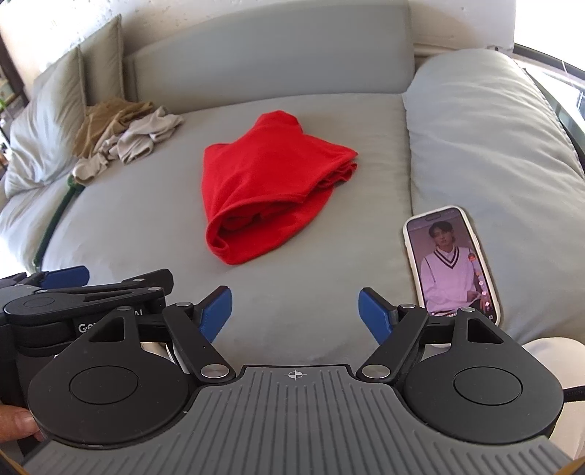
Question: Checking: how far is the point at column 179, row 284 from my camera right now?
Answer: 12.4 in

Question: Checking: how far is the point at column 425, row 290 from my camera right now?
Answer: 10.3 in

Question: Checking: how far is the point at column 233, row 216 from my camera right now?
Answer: 13.0 in

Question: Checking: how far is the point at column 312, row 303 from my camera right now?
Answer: 10.8 in

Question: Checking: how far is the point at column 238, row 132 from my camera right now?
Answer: 20.9 in

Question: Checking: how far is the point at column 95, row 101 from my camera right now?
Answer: 25.0 in

